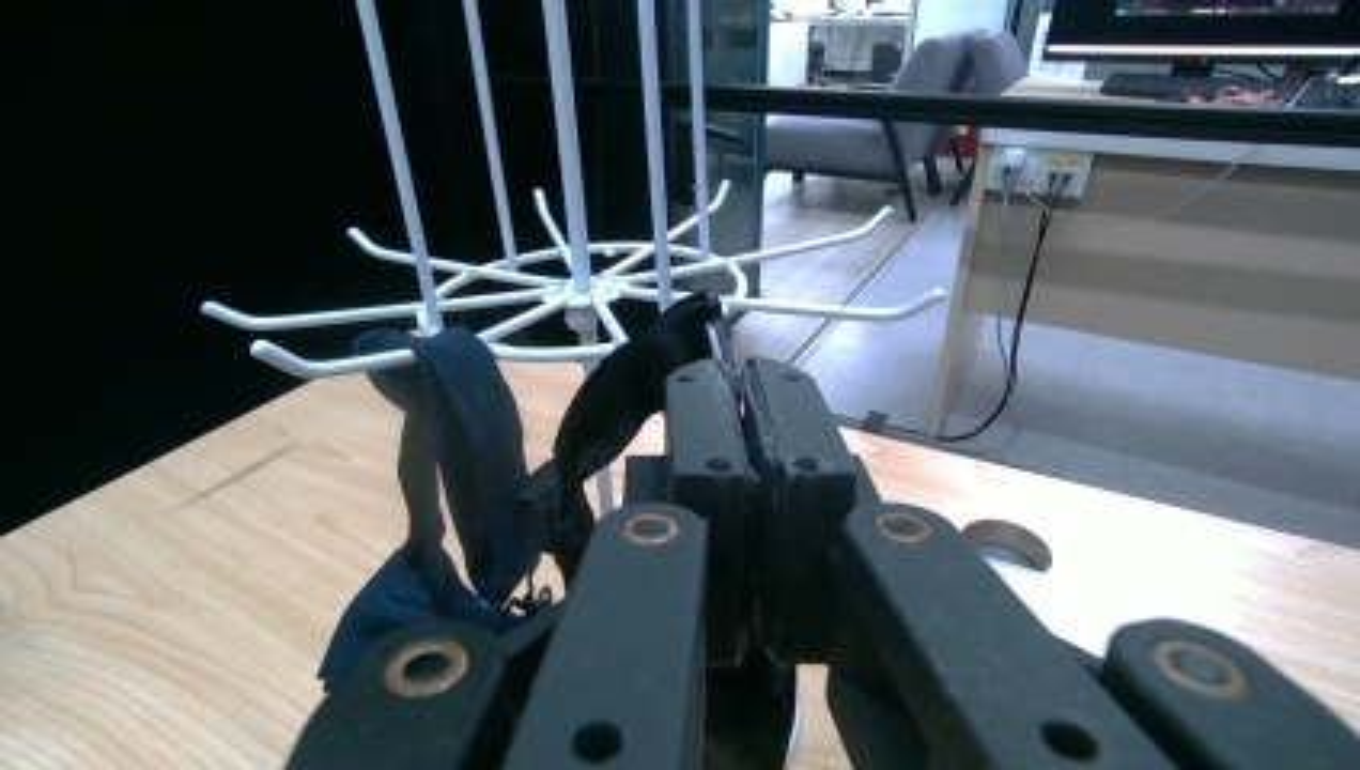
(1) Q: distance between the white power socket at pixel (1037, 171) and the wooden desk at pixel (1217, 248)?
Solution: ~32.8cm
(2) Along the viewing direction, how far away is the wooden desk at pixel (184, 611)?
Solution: ~37.2cm
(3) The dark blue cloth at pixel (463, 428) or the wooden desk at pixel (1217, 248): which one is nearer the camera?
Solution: the dark blue cloth
